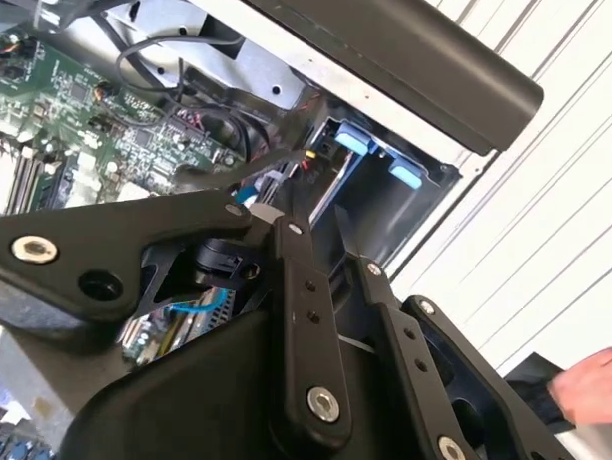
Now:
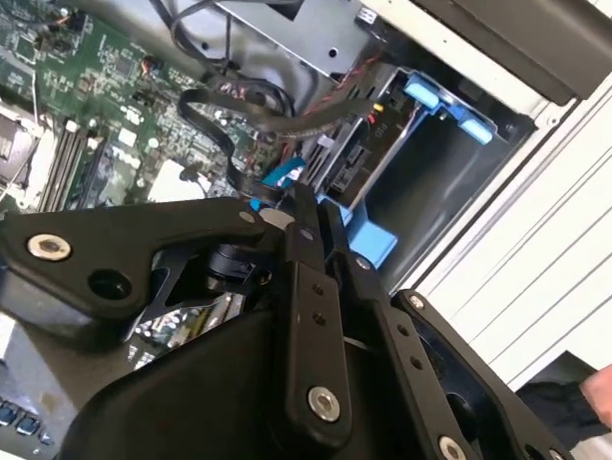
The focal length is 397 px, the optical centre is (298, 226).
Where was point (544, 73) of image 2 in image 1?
[465, 127]
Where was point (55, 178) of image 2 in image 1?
[15, 201]
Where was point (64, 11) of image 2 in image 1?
[14, 37]
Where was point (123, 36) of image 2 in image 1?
[76, 62]
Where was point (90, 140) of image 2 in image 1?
[47, 166]
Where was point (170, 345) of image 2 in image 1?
[139, 361]
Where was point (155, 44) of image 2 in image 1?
[109, 70]
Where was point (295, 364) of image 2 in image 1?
on the gripper
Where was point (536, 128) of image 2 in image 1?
[461, 176]
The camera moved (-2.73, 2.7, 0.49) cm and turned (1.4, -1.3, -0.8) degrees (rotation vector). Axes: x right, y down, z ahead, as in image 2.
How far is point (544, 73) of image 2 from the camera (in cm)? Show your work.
Match in image 1: (465, 127)
Lens distortion: small
With the camera's turn undone = (465, 127) rotated by (-1.4, 1.3, 0.8) degrees = (476, 139)
Disparity in x = 476 - 544 = -68 px
Pixels from centre = 476 - 298 = 178 px
Depth = (focal length * move right - pixels from centre * move ahead) / disparity = (397 * (-2.73) - 178 * 0.49) / (-68) = (-1083.81 - 87.22) / (-68) = -1171.03 / (-68) = 17.2 cm
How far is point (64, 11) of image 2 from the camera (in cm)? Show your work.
Match in image 1: (14, 37)
Lens distortion: small
With the camera's turn undone = (14, 37) rotated by (-1.4, 1.3, 0.8) degrees = (33, 48)
Disparity in y = 48 - 11 = 37 px
Pixels from centre = 48 - 226 = -178 px
Depth = (focal length * move down - pixels from centre * move ahead) / disparity = (397 * 2.7 - (-178) * 0.49) / 37 = (1071.9 - (-87.22)) / 37 = 1159.12 / 37 = 31.3 cm
